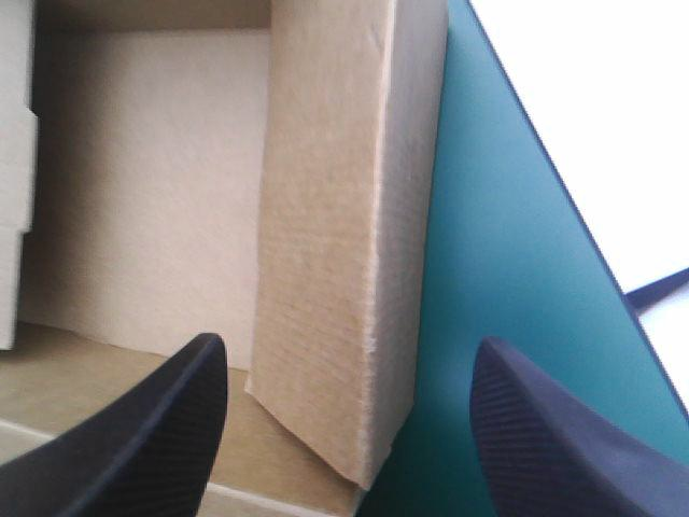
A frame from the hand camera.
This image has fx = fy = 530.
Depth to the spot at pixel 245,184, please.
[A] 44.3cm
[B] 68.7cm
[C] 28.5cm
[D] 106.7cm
[C] 28.5cm
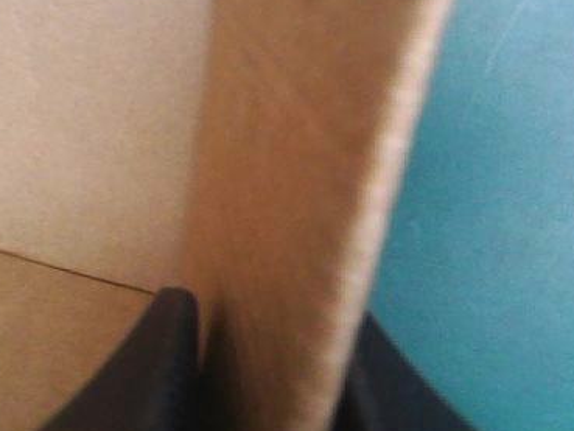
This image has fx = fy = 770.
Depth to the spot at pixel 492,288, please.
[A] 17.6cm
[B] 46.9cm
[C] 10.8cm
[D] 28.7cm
[A] 17.6cm
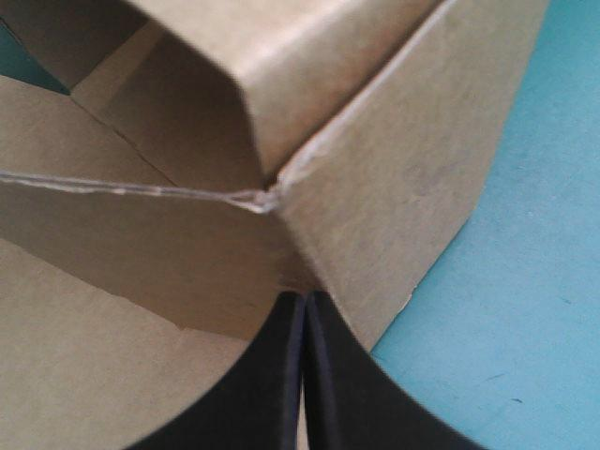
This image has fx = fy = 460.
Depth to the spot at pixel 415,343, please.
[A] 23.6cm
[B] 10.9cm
[A] 23.6cm
